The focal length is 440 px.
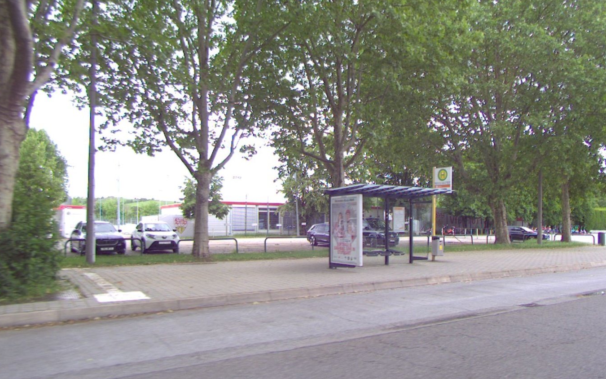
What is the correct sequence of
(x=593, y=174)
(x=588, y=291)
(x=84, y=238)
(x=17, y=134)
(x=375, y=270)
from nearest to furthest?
(x=17, y=134), (x=588, y=291), (x=375, y=270), (x=84, y=238), (x=593, y=174)

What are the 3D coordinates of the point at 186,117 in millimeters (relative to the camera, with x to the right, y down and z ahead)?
(-6149, -3618, 23461)

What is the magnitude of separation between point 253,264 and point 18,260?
6.55 m

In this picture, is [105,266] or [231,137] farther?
[231,137]

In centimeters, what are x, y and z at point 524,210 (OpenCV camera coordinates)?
(3150, 292, 6381)

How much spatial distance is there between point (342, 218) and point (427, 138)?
69.1 feet

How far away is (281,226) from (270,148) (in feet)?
86.8

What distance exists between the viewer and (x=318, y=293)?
32.2 ft

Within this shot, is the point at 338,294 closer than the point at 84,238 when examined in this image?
Yes

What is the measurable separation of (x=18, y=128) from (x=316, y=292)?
23.1ft

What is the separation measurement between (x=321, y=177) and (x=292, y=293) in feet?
119

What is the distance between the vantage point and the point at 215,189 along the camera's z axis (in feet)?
127

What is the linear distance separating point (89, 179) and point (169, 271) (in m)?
6.44

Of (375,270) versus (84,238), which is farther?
(84,238)

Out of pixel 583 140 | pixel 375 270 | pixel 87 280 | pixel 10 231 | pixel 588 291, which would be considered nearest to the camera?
pixel 10 231

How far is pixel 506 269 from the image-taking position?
47.3ft

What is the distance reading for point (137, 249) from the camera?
69.0 feet

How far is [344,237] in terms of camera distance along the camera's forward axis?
13155 millimetres

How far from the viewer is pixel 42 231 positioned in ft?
30.2

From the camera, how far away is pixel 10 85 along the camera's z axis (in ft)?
27.7

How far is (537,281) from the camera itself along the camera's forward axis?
475 inches

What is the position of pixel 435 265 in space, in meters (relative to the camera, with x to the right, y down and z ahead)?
(4.20, 2.32, 14.10)

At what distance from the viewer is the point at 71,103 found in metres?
23.8
